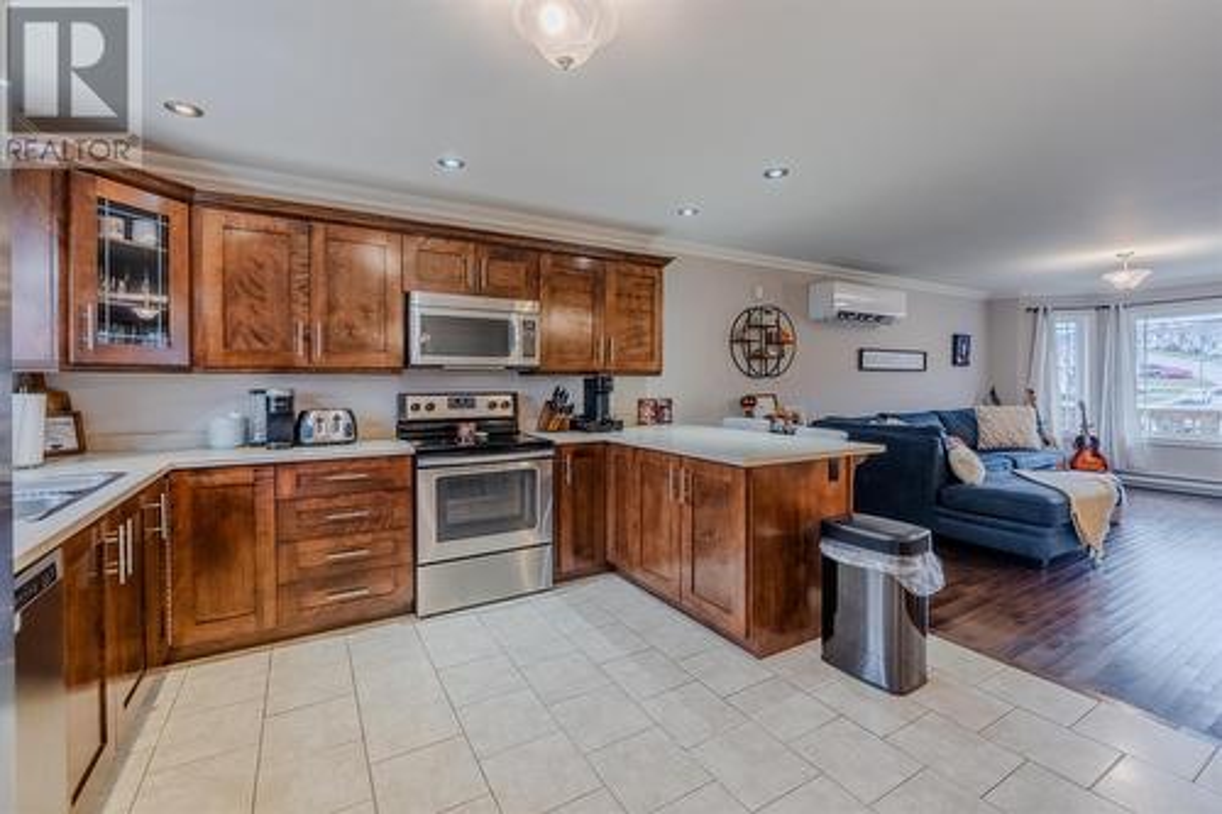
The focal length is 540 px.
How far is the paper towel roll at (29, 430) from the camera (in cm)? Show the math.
Opposite edges: (29, 393), (29, 467)
True size ≈ 31.2 cm
Size in the image = 467 − 393 = 74 px
Depth = focal length × true size ÷ size in the image = 540 × 31.2 ÷ 74 = 227.7 cm
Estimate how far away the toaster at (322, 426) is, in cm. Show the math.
Opposite edges: (295, 428), (357, 425)
True size ≈ 35.4 cm
Size in the image = √((357 − 295)² + (428 − 425)²) = 62 px
Depth = focal length × true size ÷ size in the image = 540 × 35.4 ÷ 62 = 308.3 cm
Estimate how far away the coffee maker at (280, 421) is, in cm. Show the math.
Opposite edges: (280, 388), (281, 447)
True size ≈ 31.2 cm
Size in the image = √((281 − 280)² + (447 − 388)²) = 59 px
Depth = focal length × true size ÷ size in the image = 540 × 31.2 ÷ 59 = 285.6 cm
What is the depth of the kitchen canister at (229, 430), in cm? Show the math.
Opposite edges: (207, 431), (247, 430)
True size ≈ 21.2 cm
Size in the image = √((247 − 207)² + (431 − 430)²) = 40 px
Depth = focal length × true size ÷ size in the image = 540 × 21.2 ÷ 40 = 286.2 cm
